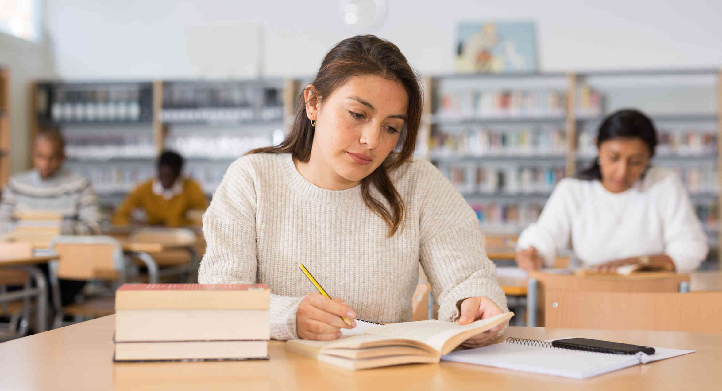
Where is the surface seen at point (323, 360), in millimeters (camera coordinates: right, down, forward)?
(-54, 239, 1005)

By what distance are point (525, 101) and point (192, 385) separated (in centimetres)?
545

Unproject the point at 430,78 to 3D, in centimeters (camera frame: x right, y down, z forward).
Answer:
(61, -103, 612)

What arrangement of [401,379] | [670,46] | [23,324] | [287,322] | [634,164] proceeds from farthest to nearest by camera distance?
[670,46] > [23,324] > [634,164] > [287,322] > [401,379]

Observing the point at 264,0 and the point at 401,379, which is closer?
the point at 401,379

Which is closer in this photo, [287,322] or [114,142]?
[287,322]

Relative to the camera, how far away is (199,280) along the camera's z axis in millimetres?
1294

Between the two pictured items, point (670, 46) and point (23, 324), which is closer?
point (23, 324)

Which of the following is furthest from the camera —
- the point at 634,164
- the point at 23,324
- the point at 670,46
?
the point at 670,46

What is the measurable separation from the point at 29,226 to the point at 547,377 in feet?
12.2

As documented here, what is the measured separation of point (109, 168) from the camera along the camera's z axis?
264 inches

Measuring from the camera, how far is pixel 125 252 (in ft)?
14.4

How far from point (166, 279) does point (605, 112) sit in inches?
154

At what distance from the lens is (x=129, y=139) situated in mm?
6535

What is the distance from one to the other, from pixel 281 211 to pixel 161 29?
5737 mm

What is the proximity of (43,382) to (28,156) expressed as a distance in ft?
20.8

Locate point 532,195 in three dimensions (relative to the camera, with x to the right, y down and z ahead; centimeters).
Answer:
(150, 0, 605)

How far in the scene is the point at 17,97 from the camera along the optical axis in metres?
6.44

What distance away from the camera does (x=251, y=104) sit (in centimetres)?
641

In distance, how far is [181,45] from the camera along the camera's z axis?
665 cm

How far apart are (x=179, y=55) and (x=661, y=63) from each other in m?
4.40

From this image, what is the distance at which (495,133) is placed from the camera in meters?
6.09

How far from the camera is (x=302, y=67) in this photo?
6.52m
